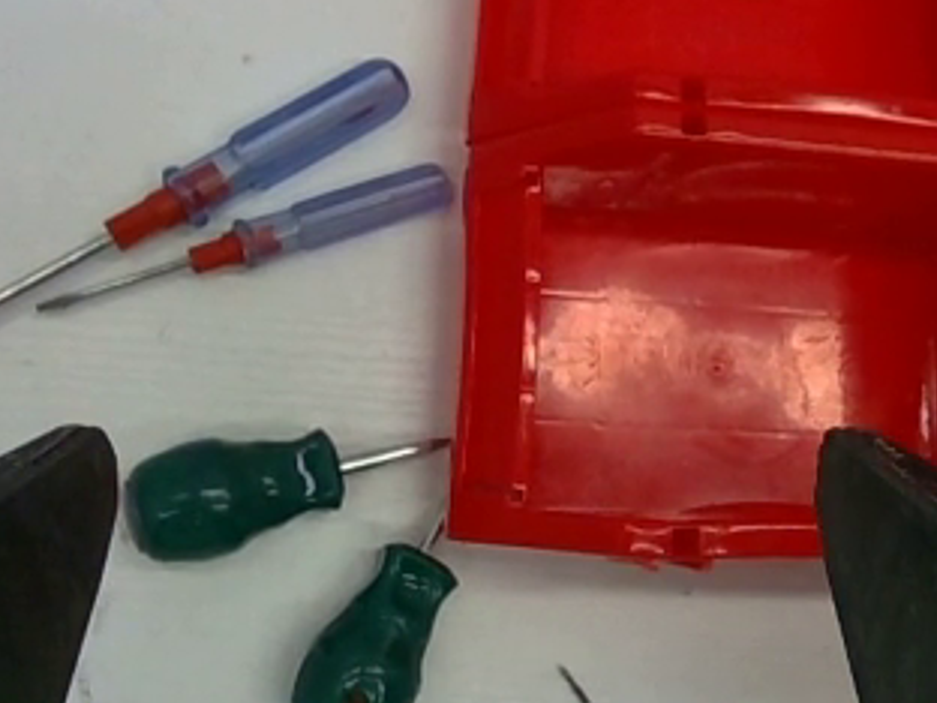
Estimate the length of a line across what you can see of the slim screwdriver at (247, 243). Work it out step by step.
Physical span ~ 13.0 cm
Edge pixels: (37, 309), (450, 181)
Span in the image = sqrt((450 - 37)**2 + (309 - 181)**2) = 432 px
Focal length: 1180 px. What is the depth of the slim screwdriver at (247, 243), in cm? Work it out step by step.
Depth = focal length * physical span / span in the image = 1180 * 13.0 / 432 = 35.5 cm
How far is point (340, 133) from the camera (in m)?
0.369
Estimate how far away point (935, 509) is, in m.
0.111
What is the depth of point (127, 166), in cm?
36.0
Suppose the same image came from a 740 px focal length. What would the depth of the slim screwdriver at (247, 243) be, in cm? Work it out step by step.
Depth = focal length * physical span / span in the image = 740 * 13.0 / 432 = 22.3 cm
